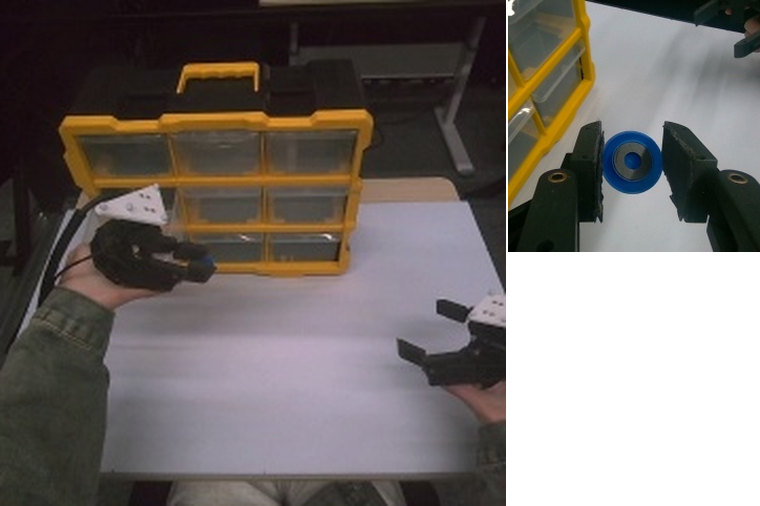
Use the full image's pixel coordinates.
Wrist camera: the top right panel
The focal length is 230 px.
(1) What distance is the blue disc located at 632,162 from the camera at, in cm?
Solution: 8.9 centimetres
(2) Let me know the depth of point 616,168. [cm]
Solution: 8.6 centimetres
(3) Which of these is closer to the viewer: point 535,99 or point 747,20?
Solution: point 535,99
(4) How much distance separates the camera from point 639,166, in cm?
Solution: 8.8 centimetres
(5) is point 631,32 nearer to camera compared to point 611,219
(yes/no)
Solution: no
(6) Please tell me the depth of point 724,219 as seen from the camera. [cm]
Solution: 6.5 centimetres
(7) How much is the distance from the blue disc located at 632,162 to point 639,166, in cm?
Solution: 0.3 centimetres
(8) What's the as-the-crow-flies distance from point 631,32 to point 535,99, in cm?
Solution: 31.9 centimetres
